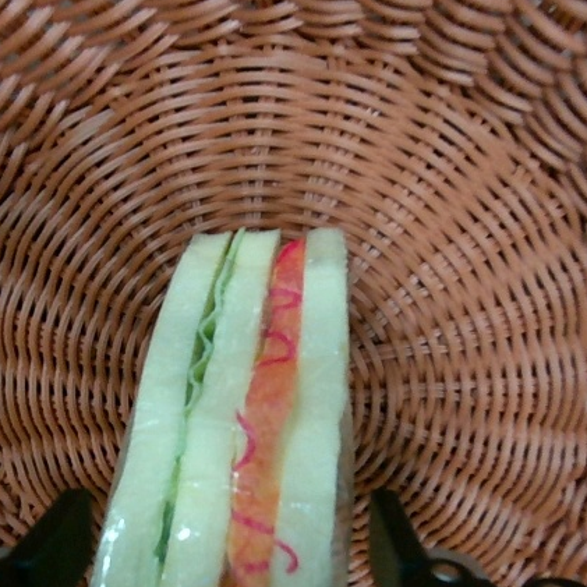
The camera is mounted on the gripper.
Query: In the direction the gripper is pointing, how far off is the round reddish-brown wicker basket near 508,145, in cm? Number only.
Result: 1.6
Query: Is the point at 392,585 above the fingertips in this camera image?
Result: no
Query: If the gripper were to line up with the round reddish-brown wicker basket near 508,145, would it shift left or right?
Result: right
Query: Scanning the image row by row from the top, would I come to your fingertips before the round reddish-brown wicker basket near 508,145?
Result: no
